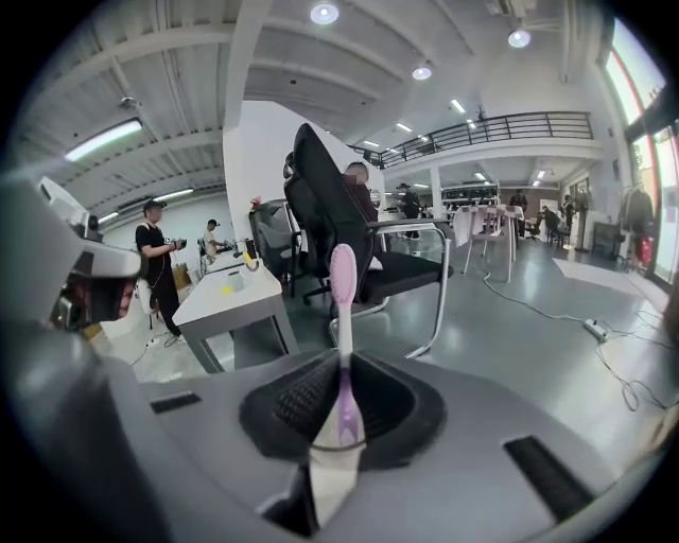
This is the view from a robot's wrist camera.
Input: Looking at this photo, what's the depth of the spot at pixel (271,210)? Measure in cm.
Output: Somewhere near 174.9 centimetres.
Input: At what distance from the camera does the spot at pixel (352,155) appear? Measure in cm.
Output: Approximately 361.7 centimetres.
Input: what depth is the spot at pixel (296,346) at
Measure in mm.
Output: Around 646 millimetres.
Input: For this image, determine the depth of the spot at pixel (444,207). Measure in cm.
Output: It's about 476.1 centimetres away.
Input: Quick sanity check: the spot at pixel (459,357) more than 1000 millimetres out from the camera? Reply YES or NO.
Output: NO.
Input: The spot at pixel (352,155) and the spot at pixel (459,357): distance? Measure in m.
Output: Around 4.540 metres.
